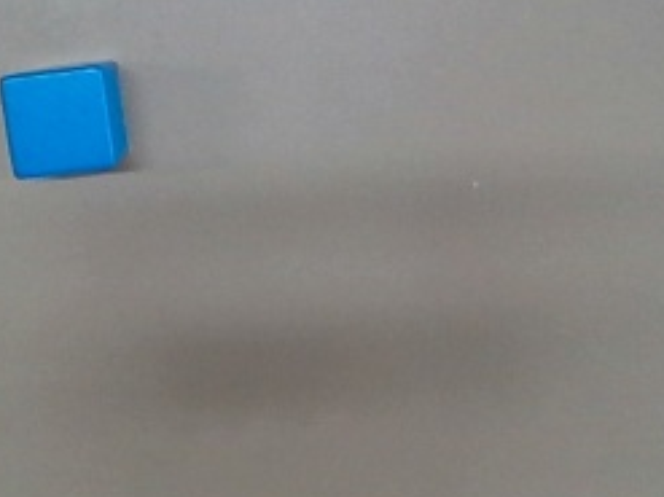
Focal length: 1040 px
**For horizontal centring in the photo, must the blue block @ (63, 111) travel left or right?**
Right

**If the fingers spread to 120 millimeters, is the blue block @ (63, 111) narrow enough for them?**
Yep

